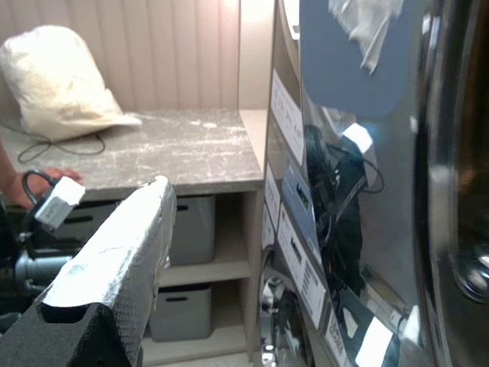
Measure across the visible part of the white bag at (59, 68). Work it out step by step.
Actual span ≈ 33.8 cm
Edges: (44, 26), (85, 134)
Apparent span = √((85 − 44)² + (134 − 26)²) = 116 px
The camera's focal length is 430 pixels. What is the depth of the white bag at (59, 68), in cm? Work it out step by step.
Depth = focal length × actual span / apparent span = 430 × 33.8 / 116 = 125.3 cm
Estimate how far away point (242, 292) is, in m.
1.786
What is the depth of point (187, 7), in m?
1.461
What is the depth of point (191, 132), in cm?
147.6
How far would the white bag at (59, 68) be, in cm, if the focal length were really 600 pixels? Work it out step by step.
Depth = focal length × actual span / apparent span = 600 × 33.8 / 116 = 174.8 cm
